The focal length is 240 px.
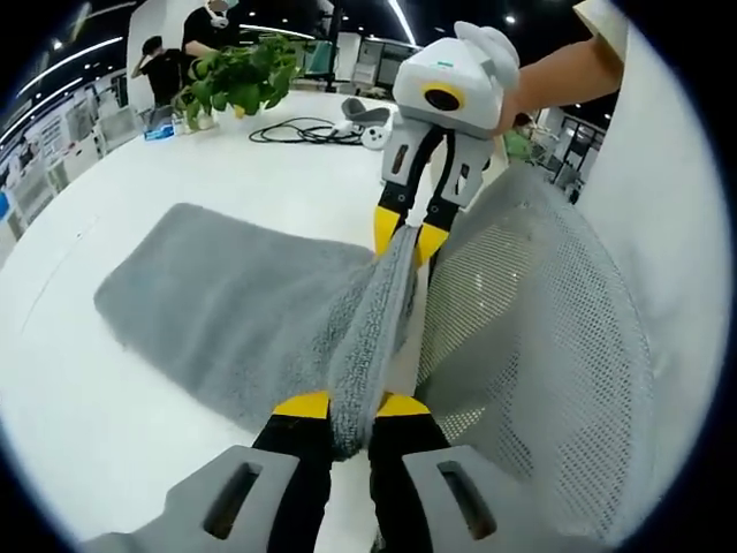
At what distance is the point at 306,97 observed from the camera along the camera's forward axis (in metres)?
1.101

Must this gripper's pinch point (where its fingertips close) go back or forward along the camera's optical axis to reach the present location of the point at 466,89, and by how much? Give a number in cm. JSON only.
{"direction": "back", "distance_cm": 2.8}

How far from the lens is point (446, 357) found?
0.201m

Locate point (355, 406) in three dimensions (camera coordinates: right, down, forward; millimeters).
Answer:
(-3, 48, 83)

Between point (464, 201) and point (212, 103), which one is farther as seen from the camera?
point (212, 103)

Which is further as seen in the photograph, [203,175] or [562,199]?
[203,175]

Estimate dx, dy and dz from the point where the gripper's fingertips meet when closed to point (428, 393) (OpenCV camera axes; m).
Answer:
(0.060, 0.048, 0.065)

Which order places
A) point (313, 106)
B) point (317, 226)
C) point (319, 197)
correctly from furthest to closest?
point (313, 106), point (319, 197), point (317, 226)

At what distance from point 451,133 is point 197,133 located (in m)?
0.802

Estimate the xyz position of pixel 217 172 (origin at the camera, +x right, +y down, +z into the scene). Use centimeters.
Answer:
(-27.8, -20.5, 37.3)

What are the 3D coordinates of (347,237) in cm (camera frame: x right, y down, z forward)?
(-1.9, -5.2, 30.2)

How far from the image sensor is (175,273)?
7.48 inches

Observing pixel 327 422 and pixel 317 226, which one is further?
pixel 317 226

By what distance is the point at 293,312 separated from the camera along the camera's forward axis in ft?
0.646

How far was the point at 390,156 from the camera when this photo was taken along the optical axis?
0.170 m

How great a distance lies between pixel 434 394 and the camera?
0.185 m

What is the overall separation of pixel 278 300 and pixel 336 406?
5.55 inches

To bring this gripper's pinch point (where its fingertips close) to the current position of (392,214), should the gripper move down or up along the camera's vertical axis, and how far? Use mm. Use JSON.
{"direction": "up", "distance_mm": 99}

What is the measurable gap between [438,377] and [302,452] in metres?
0.161

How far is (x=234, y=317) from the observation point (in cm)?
18.7

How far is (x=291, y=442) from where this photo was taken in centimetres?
6.5

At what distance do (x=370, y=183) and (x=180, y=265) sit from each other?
13.13 inches

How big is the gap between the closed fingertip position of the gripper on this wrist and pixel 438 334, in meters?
0.128

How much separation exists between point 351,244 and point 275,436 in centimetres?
22.6

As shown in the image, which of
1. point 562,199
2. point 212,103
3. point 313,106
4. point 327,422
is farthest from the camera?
point 313,106

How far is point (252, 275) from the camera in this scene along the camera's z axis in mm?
215

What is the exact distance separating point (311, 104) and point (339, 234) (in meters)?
1.018
